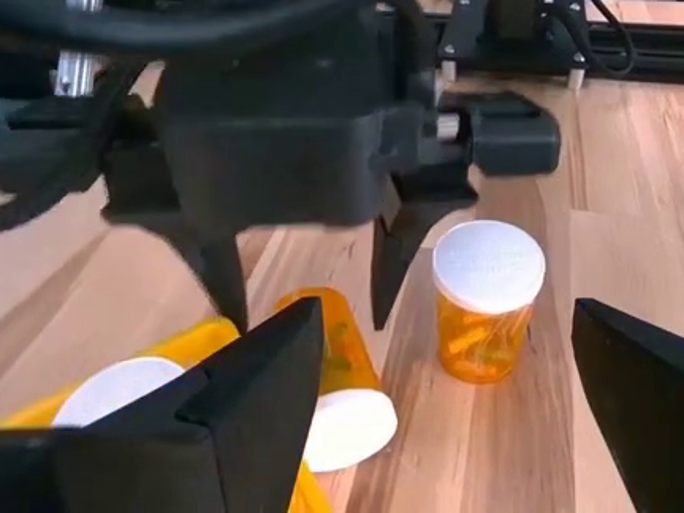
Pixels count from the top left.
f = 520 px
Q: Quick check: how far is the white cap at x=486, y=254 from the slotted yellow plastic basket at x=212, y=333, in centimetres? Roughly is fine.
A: 11 cm
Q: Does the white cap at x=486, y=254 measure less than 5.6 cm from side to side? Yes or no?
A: yes
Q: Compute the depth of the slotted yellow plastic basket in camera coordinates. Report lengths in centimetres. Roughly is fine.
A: 20 cm
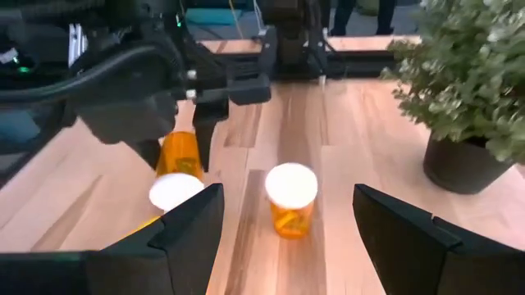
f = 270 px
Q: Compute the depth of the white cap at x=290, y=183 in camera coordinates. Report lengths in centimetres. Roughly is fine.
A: 23 cm
